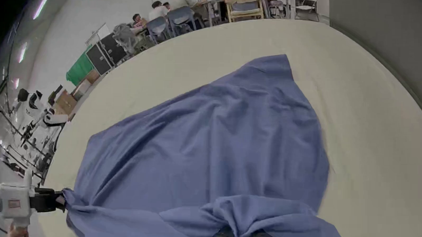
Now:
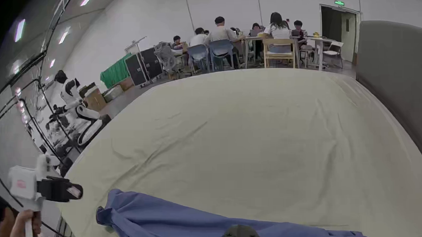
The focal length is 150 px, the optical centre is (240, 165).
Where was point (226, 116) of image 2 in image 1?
[158, 85]
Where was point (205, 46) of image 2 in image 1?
[164, 17]
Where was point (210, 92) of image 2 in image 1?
[153, 62]
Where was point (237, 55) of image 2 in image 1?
[201, 21]
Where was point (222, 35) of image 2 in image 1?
[180, 3]
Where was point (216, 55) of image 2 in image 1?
[177, 24]
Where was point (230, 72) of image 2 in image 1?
[182, 36]
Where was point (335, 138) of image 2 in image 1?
[296, 86]
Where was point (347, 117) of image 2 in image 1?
[316, 60]
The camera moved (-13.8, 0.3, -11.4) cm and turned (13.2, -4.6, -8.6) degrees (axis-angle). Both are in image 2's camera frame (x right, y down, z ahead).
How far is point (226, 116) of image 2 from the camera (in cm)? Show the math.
Match in image 1: (158, 85)
Lens distortion: too large to triangulate
Estimated depth ~ 57.4 cm
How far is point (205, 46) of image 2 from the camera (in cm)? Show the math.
Match in image 1: (164, 17)
Lens distortion: too large to triangulate
Estimated depth ~ 247.4 cm
